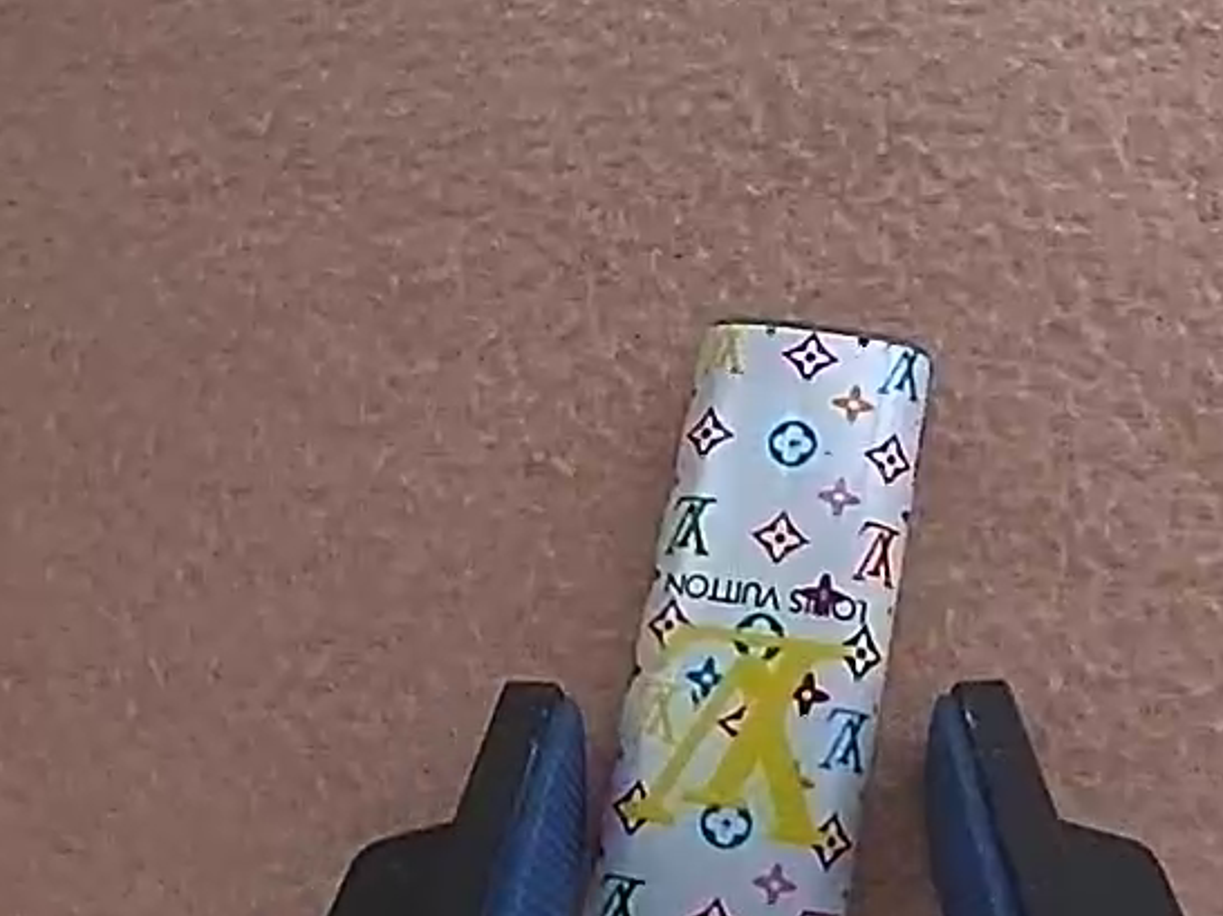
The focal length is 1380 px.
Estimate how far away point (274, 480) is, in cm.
13.9
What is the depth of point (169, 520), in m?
0.138
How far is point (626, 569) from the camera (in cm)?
13.4
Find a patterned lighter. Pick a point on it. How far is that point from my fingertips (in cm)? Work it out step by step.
Where the fingertips would meet: at (762, 745), depth ≈ 12.9 cm
Patterned lighter: at (762, 655), depth ≈ 12.0 cm
Ahead = object depth − fingertip depth = 12.0 − 12.9 = -0.9 cm
Right of the fingertips ≈ 0.0 cm
Down from the fingertips ≈ -1.1 cm
Straight-line distance = √(ahead² + right² + down²) = √((-0.9)² + 0.0² + (-1.1)²) = 1.4 cm
